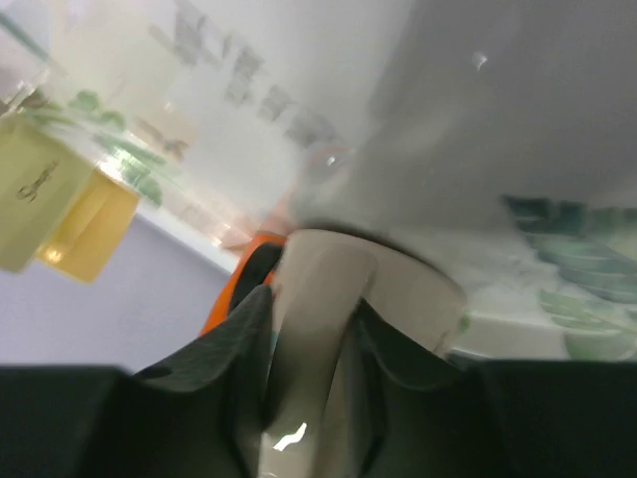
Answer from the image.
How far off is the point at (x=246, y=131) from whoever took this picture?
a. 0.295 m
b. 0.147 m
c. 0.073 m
b. 0.147 m

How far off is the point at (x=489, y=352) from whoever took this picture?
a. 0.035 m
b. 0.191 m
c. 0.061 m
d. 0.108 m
b. 0.191 m

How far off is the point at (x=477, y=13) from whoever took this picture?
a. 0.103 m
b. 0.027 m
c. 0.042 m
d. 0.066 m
d. 0.066 m

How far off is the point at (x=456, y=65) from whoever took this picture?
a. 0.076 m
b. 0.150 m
a. 0.076 m

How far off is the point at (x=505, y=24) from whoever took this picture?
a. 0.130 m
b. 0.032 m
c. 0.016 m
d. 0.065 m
d. 0.065 m

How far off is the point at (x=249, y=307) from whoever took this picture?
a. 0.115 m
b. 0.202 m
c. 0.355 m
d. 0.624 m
a. 0.115 m

